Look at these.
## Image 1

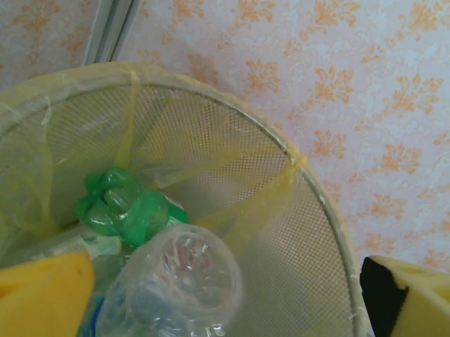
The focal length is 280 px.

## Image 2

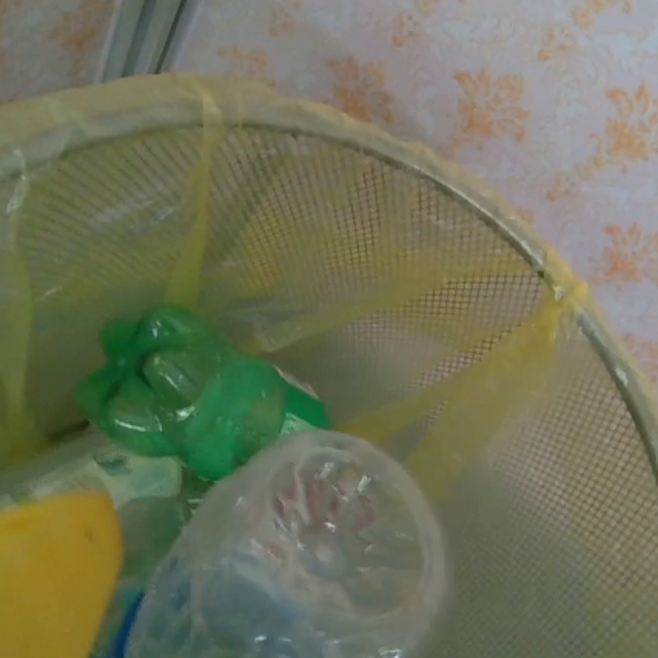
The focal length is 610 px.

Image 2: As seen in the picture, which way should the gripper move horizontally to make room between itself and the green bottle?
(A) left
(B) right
B
